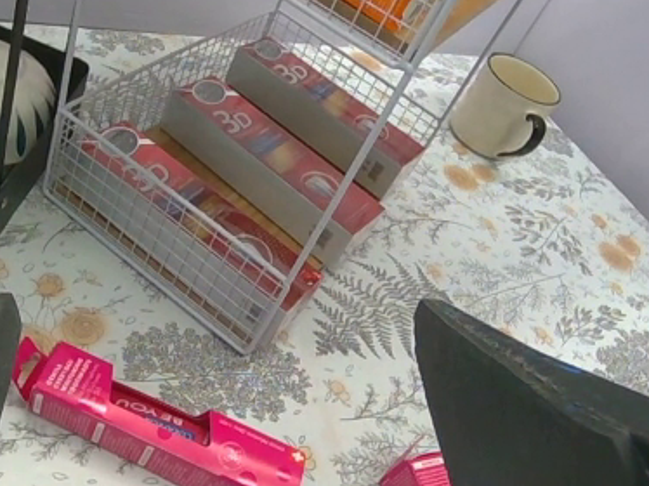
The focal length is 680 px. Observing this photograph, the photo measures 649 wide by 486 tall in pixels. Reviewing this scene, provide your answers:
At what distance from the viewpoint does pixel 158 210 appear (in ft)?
1.47

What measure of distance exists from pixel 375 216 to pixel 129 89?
8.85 inches

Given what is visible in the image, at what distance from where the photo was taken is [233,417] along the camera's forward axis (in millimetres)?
435

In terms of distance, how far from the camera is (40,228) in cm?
46.7

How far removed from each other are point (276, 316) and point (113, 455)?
0.13 m

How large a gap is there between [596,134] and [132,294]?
706 millimetres

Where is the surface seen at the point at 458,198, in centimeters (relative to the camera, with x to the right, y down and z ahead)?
(13.4, -4.5, 72.1)

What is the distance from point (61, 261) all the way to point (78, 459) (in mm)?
146

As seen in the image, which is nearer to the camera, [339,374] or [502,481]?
[502,481]

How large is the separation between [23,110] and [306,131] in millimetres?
274

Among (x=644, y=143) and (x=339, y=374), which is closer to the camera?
(x=339, y=374)

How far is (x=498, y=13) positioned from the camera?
968 millimetres

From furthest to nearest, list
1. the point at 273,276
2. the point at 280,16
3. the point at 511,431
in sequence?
the point at 280,16
the point at 273,276
the point at 511,431

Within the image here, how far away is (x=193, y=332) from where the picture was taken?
1.526 ft

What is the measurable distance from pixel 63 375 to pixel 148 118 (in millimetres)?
286

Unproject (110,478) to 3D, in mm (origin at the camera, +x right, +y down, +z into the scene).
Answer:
(-121, 133, 373)

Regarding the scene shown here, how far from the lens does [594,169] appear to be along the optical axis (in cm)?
89.7

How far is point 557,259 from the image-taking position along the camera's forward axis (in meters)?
0.72

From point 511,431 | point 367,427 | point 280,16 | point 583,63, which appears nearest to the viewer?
point 511,431

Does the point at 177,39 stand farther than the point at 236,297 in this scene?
Yes

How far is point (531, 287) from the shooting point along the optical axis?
0.67 metres

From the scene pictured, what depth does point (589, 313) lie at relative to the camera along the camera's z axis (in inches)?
26.70

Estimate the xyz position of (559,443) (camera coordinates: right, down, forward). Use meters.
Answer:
(0.030, 0.026, 0.092)
